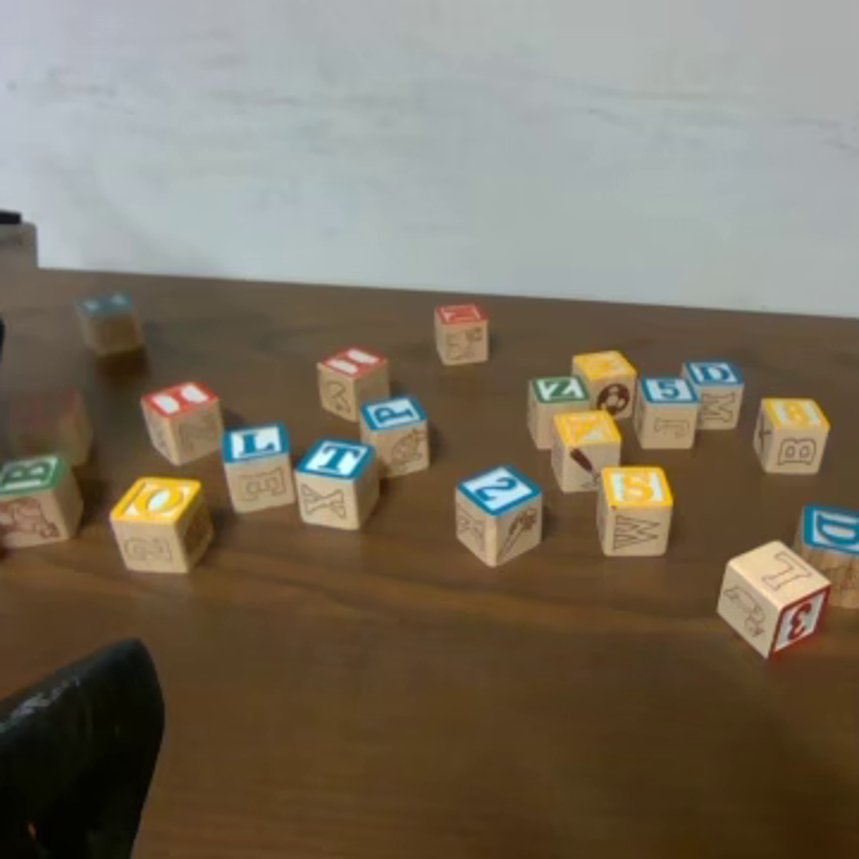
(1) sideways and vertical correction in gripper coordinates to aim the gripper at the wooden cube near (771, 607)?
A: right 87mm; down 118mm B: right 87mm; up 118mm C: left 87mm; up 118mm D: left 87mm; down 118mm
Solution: A
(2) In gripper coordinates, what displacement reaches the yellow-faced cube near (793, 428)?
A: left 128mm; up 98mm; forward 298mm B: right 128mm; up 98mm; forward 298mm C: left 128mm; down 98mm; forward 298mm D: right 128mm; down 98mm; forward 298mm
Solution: D
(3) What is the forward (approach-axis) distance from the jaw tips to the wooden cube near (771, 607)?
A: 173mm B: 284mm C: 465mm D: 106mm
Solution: A
